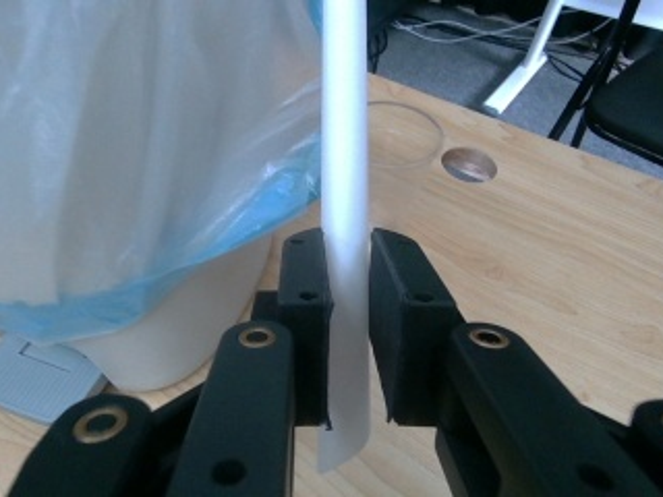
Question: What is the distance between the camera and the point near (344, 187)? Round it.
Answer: 0.10 meters

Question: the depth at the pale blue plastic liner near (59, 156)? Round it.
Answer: 0.11 meters

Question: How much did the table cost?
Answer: Can't tell from the photo.

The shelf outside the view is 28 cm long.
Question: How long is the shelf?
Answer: 28 cm

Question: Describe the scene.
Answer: A black two-jaw gripper holds a white tube-like object upright over a light wooden table. To the left is a pale bin with a translucent, blue-tinted plastic liner, and a clear round object lies near a round hole in the table. In the background are a grey carpet, cables, a white table leg and part of a black chair.

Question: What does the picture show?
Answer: A black gripper holds a white tube-like object above a wooden table, beside a bin lined with plastic.

